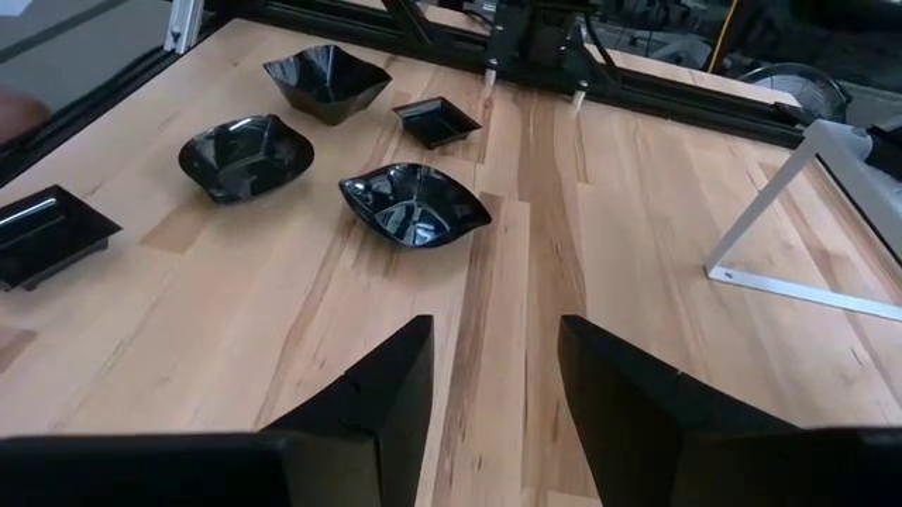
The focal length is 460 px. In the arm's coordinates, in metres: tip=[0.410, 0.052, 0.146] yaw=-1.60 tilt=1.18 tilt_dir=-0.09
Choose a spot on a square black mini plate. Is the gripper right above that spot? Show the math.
Square black mini plate: pixel (54, 230)
Going straight down, the gripper lands: below the image
Offset right in the image ~ -0.242 m
Offset up in the image ~ 0.143 m
Image right, in the arm's axes = (cos(yaw), sin(yaw)) = (cos(-1.60), sin(-1.60)) = (-0.029, -1.000)
Image up, in the arm's axes = (-sin(yaw), cos(yaw)) = (1.000, -0.029)
Move = offset right * image right + offset up * image up = -0.242 * (-0.029, -1.000) + 0.143 * (1.000, -0.029) = (0.150, 0.238) m
New position = tip + move = (0.410, 0.052) + (0.150, 0.238) = (0.560, 0.290) m
Length of the move = sqrt(0.150**2 + 0.238**2) = 0.281 m
Lined up (within 0.02 m)? 0.281 >= 0.02, so no
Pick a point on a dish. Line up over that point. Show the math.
Dish: pixel (412, 203)
Going straight down, the gripper lands: below the image
Offset right in the image ~ -0.028 m
Offset up in the image ~ 0.208 m
Image right, in the arm's axes = (cos(yaw), sin(yaw)) = (cos(-1.60), sin(-1.60)) = (-0.029, -1.000)
Image up, in the arm's axes = (-sin(yaw), cos(yaw)) = (1.000, -0.029)
Move = offset right * image right + offset up * image up = -0.028 * (-0.029, -1.000) + 0.208 * (1.000, -0.029) = (0.209, 0.022) m
New position = tip + move = (0.410, 0.052) + (0.209, 0.022) = (0.619, 0.074) m
Length of the move = sqrt(0.209**2 + 0.022**2) = 0.210 m
Lined up already (within 0.02 m)? 0.210 >= 0.02, so no
